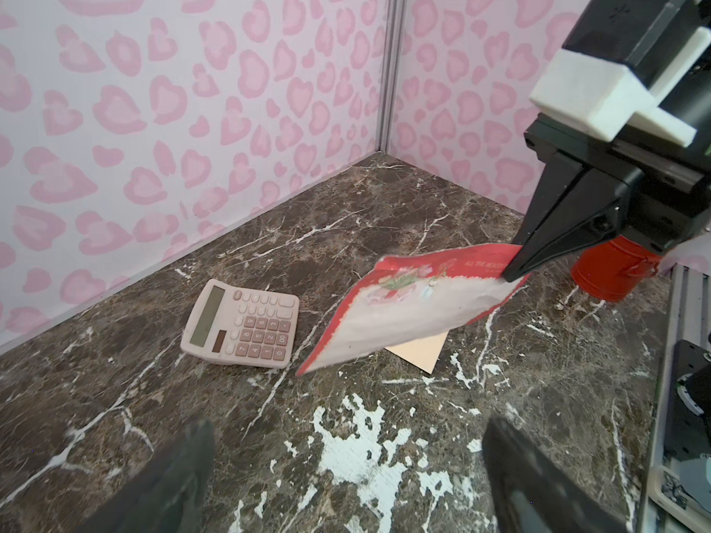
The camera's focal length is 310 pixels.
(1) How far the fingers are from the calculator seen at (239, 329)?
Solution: 0.384 meters
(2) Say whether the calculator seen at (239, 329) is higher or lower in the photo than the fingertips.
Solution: higher
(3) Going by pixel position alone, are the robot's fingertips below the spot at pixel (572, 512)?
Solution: no
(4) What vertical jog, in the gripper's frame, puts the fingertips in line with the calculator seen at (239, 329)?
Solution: 0.195 meters down
